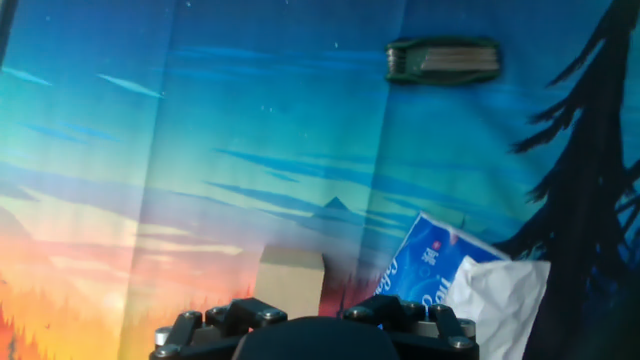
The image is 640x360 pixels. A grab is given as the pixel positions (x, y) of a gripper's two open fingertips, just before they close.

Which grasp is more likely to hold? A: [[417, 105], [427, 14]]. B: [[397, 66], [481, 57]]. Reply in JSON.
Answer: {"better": "A", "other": "too_narrow"}

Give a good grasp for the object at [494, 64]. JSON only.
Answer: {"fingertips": [[439, 97], [440, 25]]}

